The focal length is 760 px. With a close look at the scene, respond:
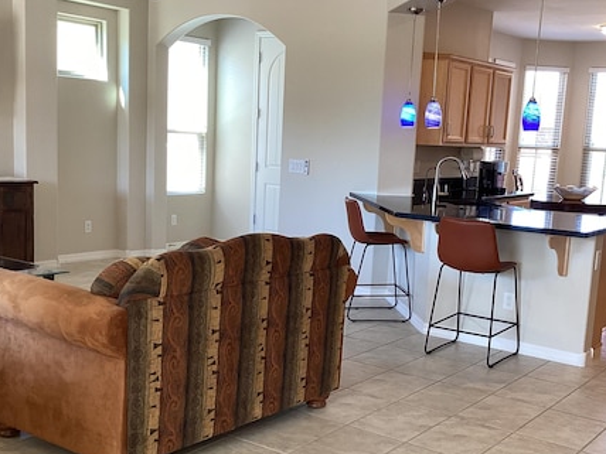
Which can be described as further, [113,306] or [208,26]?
[208,26]

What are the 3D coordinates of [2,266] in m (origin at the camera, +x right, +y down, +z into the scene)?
(-2.00, 0.27, 5.04)

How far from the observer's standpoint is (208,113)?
9.29m

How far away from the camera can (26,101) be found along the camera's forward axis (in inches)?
281

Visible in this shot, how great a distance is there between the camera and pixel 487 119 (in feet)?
25.8

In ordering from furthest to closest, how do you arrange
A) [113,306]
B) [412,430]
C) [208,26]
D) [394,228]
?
[208,26] > [394,228] > [412,430] > [113,306]

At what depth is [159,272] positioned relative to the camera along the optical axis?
290 cm

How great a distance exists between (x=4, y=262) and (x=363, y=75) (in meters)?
3.42

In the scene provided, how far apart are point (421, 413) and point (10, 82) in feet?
17.1

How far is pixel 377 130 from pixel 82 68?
3.34 meters

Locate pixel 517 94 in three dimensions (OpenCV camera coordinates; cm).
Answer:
(294, -182, 1042)

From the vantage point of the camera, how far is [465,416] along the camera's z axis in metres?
3.95

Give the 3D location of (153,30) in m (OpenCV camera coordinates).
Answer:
(-1.61, -2.12, 8.26)

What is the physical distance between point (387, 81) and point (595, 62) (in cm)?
486

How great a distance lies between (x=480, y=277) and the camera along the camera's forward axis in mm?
5405

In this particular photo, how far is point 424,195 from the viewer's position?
285 inches

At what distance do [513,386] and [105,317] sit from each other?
269 centimetres

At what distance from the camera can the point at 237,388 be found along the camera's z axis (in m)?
3.38

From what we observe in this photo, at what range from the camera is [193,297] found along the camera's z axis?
3060 millimetres

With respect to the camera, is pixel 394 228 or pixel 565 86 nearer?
pixel 394 228

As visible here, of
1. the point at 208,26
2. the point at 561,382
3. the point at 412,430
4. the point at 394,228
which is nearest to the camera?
the point at 412,430

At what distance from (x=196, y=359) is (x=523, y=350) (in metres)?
2.88

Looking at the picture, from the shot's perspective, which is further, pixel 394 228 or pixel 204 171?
pixel 204 171
